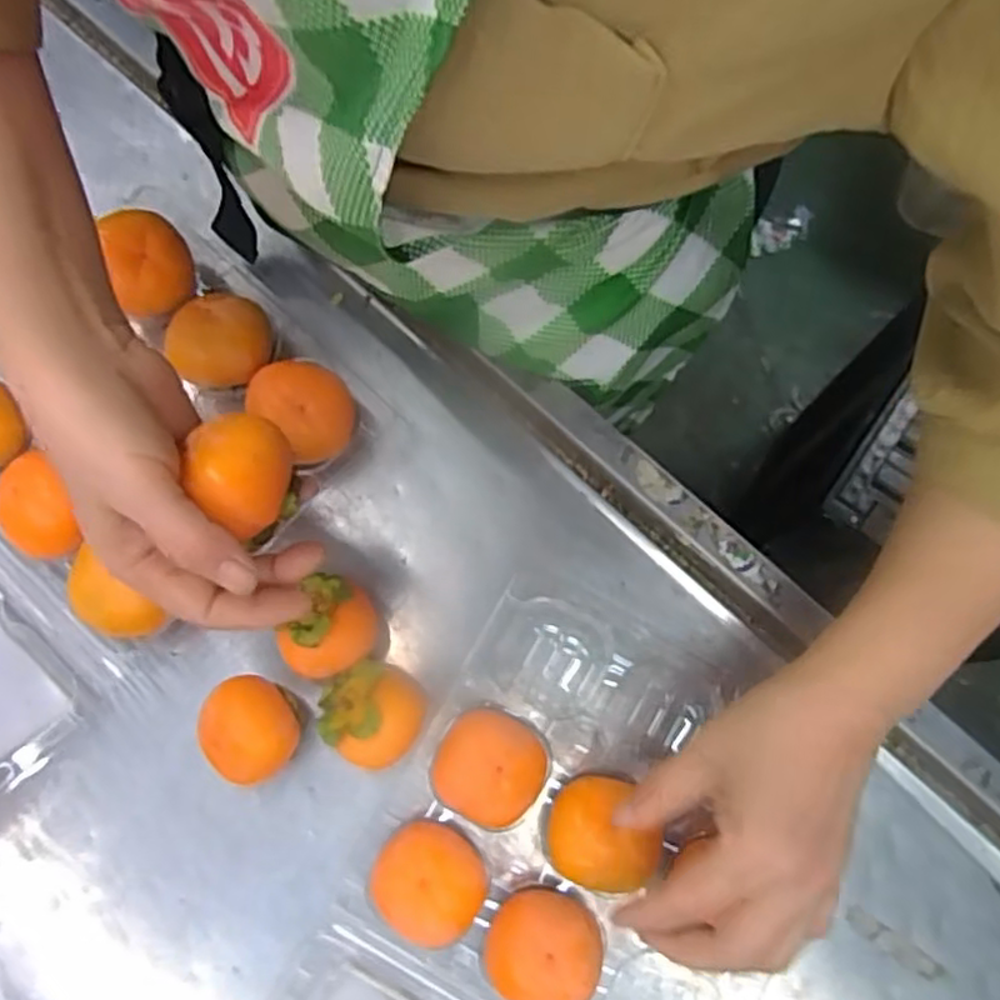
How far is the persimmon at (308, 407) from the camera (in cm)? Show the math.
Edges: (263, 366), (343, 453)
True span ≈ 6.5 cm
Span in pixels = √((343 - 263)² + (453 - 366)²) = 118 px
Focal length ≈ 790 px
Depth = focal length × true span / span in pixels = 790 × 6.5 / 118 = 43.5 cm
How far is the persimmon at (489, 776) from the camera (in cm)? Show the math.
Edges: (519, 718), (462, 817)
True span ≈ 5.9 cm
Span in pixels = √((519 - 462)² + (817 - 718)²) = 114 px
Depth = focal length × true span / span in pixels = 790 × 5.9 / 114 = 40.9 cm
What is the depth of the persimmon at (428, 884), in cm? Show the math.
Edges: (426, 818), (426, 949)
True span ≈ 6.6 cm
Span in pixels = 949 - 818 = 131 px
Depth = focal length × true span / span in pixels = 790 × 6.6 / 131 = 39.8 cm
